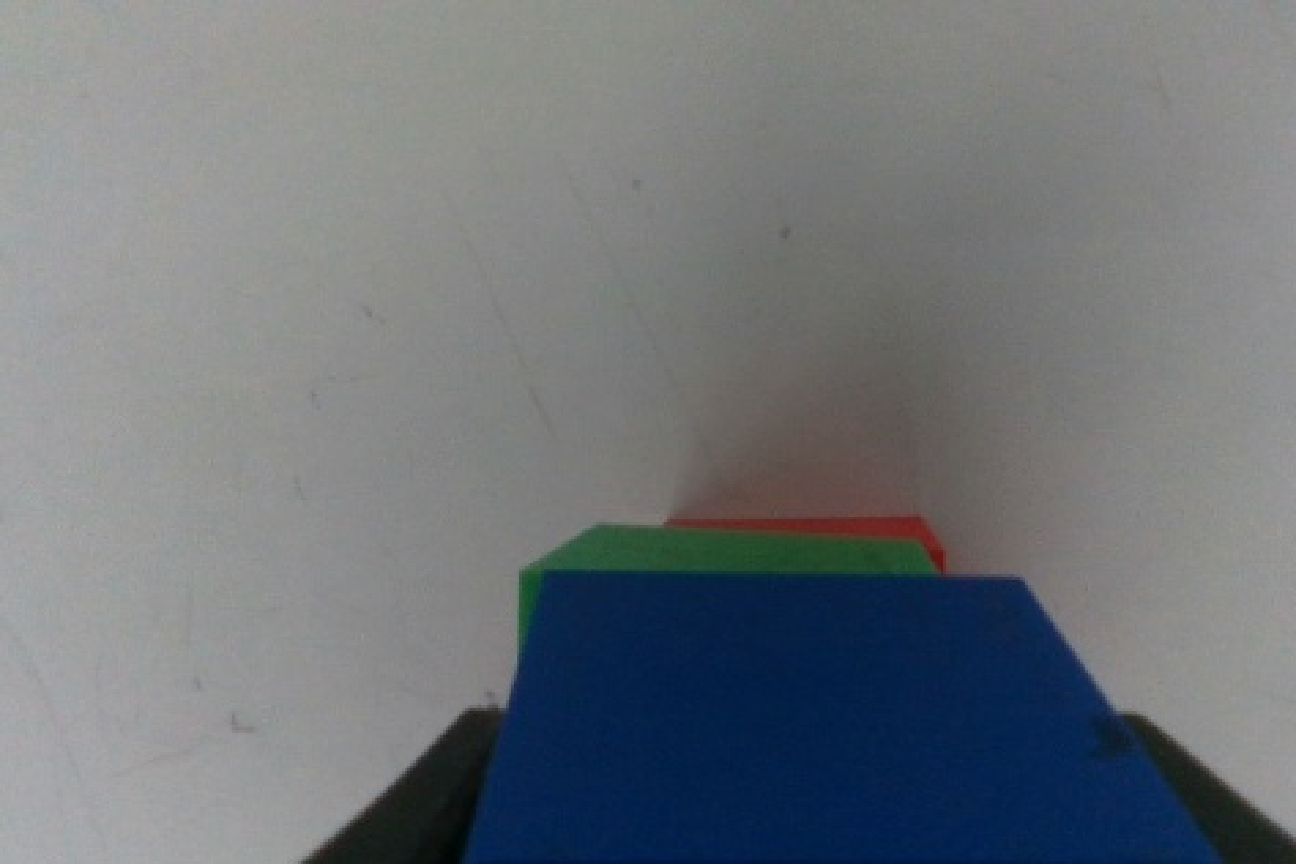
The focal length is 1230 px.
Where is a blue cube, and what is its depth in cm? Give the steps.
Location: (832, 780)
Edge pixels: (488, 779), (1157, 779)
Size in the image = 1157 - 488 = 669 px
Physical size ~ 5.5 cm
Distance = focal length * physical size / size in the image = 1230 * 5.5 / 669 = 10.1 cm
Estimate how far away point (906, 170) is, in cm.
23.4
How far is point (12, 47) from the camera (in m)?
0.240
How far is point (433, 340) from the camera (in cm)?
23.8
